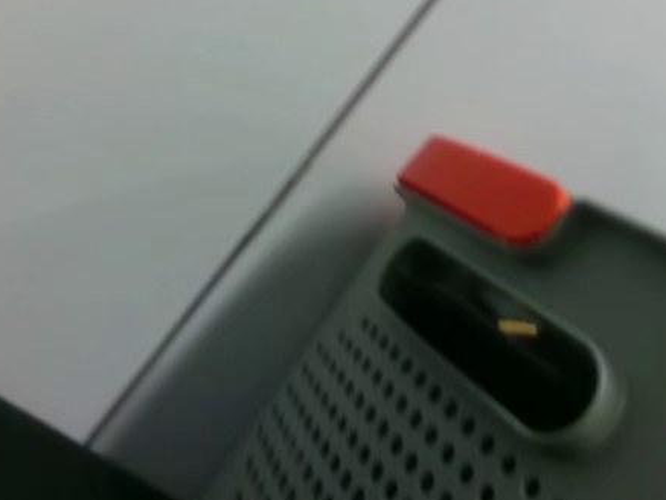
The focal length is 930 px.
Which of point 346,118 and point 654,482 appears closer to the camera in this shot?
point 654,482

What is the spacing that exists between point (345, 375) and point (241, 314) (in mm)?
96

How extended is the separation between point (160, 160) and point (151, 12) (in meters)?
0.065

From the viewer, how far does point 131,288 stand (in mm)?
425

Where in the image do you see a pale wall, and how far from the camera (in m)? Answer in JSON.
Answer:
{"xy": [115, 23], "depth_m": 0.390}

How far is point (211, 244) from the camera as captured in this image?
0.430 m

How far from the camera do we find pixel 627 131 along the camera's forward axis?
1.585 ft

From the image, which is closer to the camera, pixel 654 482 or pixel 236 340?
pixel 654 482

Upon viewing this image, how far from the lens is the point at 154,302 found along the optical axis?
0.430 metres

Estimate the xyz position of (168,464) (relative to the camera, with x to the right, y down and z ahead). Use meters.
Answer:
(-0.080, 0.104, 0.453)

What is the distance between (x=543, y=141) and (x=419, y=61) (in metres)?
0.078

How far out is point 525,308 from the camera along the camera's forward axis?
0.291 metres

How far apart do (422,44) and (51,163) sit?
0.181 meters

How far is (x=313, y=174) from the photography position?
437 mm

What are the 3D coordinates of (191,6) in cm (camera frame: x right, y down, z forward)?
(-6.2, -10.6, 39.8)

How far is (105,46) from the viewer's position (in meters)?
0.392

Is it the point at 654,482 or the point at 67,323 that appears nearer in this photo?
the point at 654,482

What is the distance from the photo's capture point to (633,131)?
48.4cm
